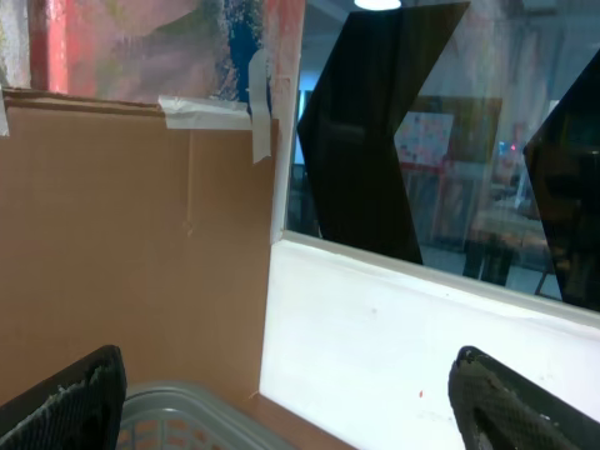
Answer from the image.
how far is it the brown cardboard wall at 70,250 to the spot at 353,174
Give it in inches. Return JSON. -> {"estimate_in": 19.3}
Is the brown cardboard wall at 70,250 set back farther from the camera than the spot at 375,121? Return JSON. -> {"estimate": false}
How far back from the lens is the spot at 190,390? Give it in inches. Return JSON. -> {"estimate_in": 18.9}
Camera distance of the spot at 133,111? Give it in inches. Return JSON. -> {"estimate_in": 20.8}
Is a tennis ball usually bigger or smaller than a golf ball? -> A tennis ball is bigger than a golf ball.
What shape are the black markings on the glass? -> Angular, like chevrons or arrowheads
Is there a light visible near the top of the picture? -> Yes, a bright white one
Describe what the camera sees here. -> A large sheet of brown cardboard is taped up on the left, below a paint-smeared surface. On the right, a white panel sits under a glass pane with bold black shapes, and a room shows in the glass. The rim of a grey plastic container and two dark gripper fingers are at the bottom.
